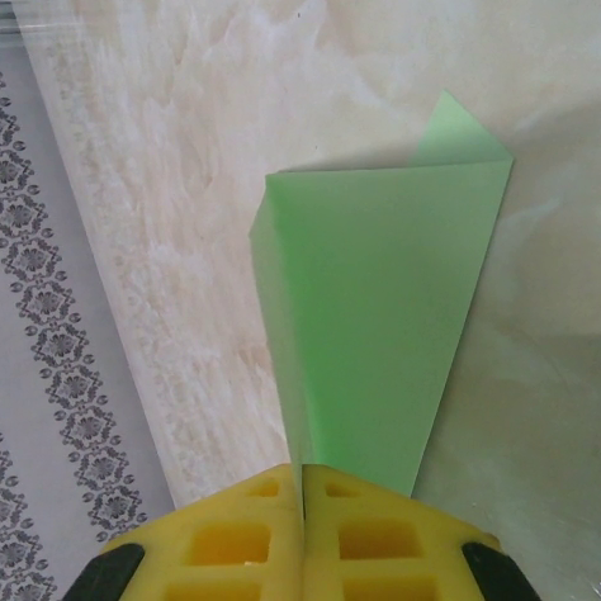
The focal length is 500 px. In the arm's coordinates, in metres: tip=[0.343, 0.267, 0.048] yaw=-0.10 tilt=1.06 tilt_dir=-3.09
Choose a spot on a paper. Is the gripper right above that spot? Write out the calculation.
Paper: at (368, 255)
Going straight down, the gripper lands at: (438, 421)
Gap right in the picture ≈ -0.021 m
Gap up in the picture ≈ 0.032 m
Picture right, in the arm's axes = (cos(yaw), sin(yaw)) = (cos(-0.10), sin(-0.10)) = (0.995, -0.100)
Picture up, in the arm's axes = (-sin(yaw), cos(yaw)) = (0.100, 0.995)
Move = gap right × picture right + gap up × picture up = -0.021 × (0.995, -0.100) + 0.032 × (0.100, 0.995) = (-0.018, 0.034) m
Goal = tip + move = (0.343, 0.267) + (-0.018, 0.034) = (0.325, 0.301) m
Distance to move = √((-0.018)² + 0.034²) = 0.038 m
Lined up (within 0.02 m)? 0.038 ≥ 0.02, so no
